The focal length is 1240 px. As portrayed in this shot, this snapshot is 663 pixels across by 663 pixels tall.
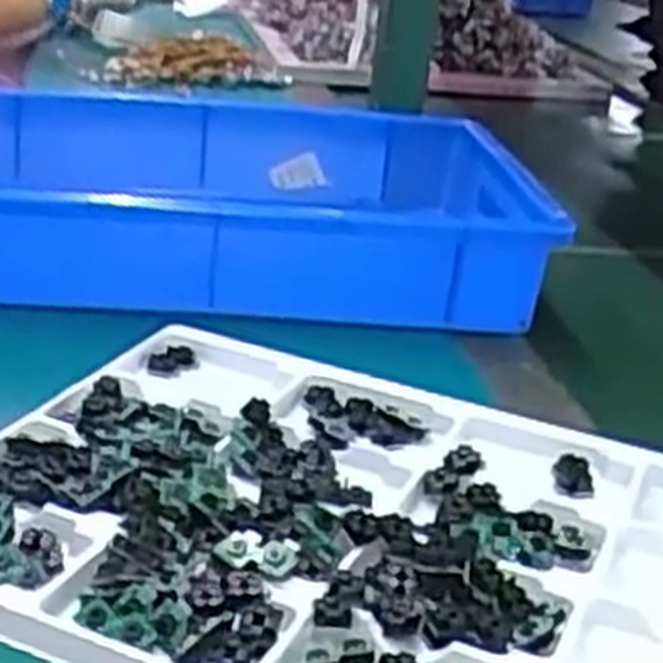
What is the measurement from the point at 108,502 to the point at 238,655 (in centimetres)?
10.5

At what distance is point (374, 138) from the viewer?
1025 mm

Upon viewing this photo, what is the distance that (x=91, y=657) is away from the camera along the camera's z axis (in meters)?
0.43

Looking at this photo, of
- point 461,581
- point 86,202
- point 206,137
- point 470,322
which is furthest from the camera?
point 206,137

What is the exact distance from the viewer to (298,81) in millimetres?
1488

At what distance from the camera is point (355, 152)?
1.03 meters

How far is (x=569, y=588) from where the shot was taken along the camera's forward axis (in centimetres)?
50.6

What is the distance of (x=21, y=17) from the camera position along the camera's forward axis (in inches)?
58.96

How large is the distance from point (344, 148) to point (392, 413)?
437 millimetres

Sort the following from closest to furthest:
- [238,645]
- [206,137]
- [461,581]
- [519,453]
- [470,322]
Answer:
[238,645], [461,581], [519,453], [470,322], [206,137]

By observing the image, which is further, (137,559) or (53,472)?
(53,472)

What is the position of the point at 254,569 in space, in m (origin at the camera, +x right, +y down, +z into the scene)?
(-0.030, 0.093, 0.480)

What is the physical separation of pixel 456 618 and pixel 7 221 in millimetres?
381

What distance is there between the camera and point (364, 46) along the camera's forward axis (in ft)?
5.19

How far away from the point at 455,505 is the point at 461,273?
22.1cm

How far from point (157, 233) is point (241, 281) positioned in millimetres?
63

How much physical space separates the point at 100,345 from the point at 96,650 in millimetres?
376

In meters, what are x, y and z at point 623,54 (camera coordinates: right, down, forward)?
(0.421, -0.401, 1.875)

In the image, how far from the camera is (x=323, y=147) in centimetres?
104.4

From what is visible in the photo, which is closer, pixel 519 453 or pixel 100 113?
pixel 519 453

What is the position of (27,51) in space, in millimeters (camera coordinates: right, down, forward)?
(-376, -347, 1522)

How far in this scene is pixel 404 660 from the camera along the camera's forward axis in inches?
17.71
